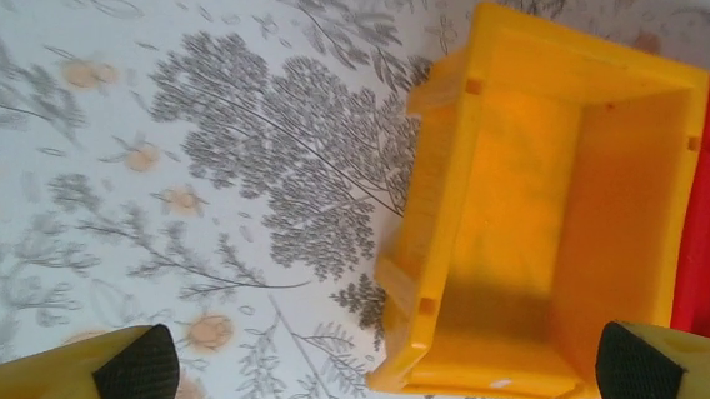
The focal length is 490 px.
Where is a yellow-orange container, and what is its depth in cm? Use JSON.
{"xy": [536, 218], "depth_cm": 28.7}
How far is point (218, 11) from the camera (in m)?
0.24
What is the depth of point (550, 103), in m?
0.29
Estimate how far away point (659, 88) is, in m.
0.23
